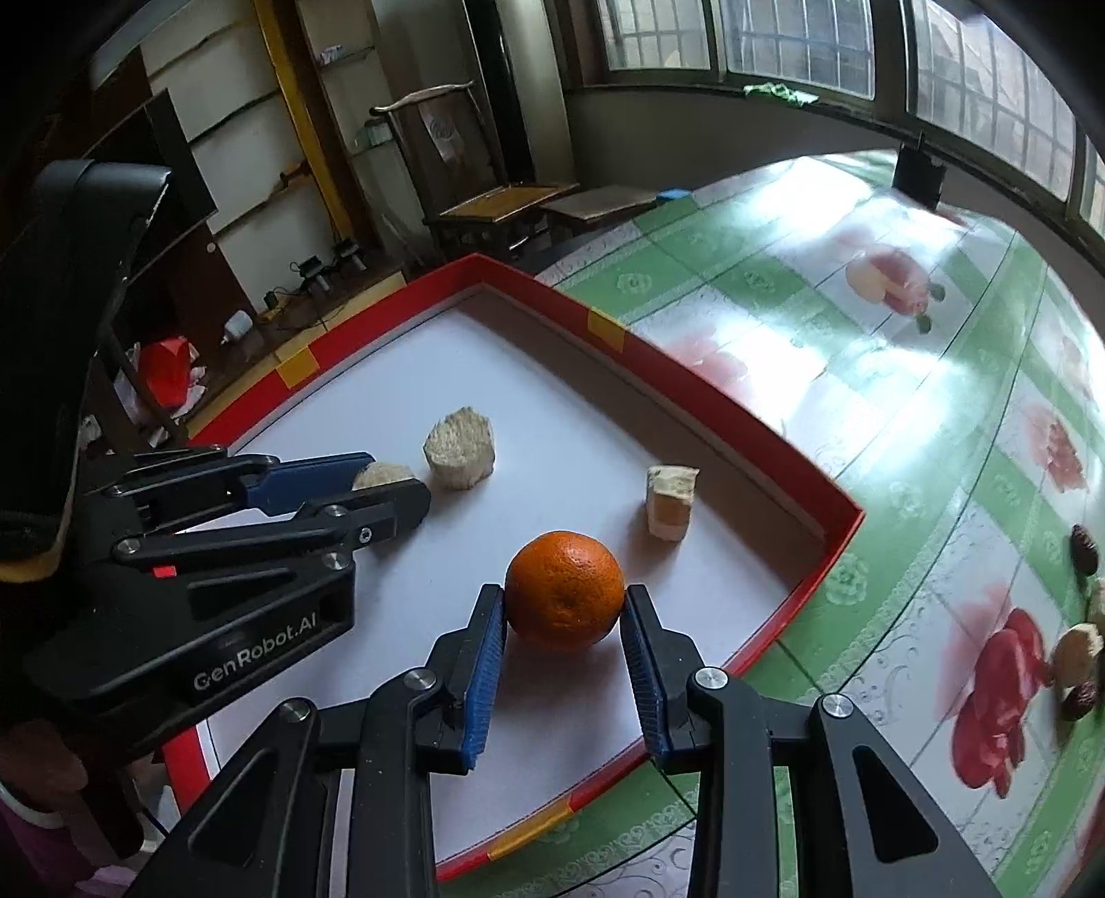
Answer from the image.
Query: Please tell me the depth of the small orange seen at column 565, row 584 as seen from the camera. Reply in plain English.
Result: Measured from the camera, the small orange seen at column 565, row 584 is 4.2 inches away.
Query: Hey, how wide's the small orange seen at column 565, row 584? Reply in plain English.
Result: From the image, the width of the small orange seen at column 565, row 584 is estimated at 1.3 inches.
